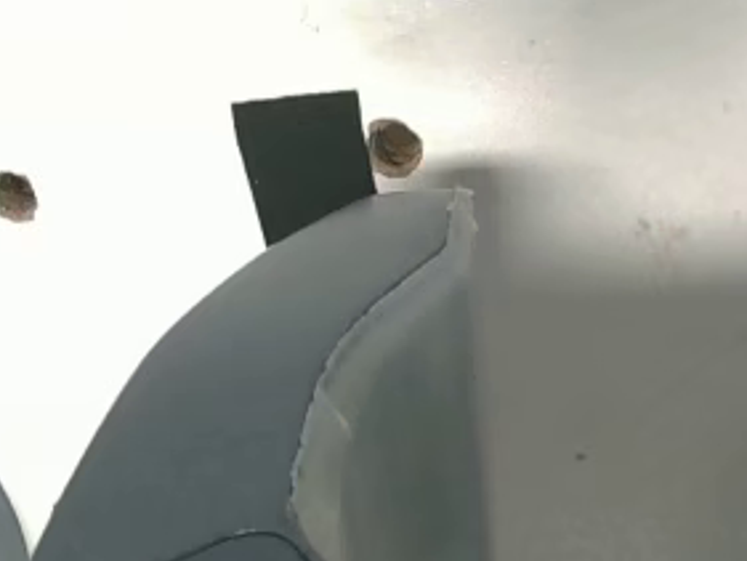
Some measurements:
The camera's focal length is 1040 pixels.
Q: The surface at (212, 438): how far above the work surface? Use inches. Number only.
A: 3.2
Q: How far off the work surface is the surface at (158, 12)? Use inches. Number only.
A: 0.0
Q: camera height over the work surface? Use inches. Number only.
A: 5.9
